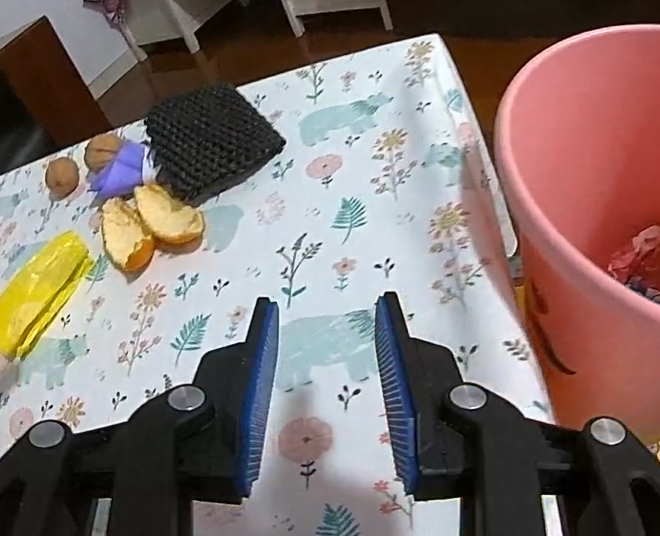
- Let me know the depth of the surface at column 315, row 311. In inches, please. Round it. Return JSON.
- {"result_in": 9}
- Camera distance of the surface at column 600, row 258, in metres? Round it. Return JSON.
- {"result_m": 0.34}
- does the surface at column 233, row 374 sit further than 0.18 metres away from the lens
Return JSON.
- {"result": false}
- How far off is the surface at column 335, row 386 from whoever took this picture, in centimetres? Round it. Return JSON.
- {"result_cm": 20}
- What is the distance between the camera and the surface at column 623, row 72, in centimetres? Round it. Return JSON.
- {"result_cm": 24}
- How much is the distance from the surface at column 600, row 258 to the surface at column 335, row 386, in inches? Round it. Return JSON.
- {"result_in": 11}
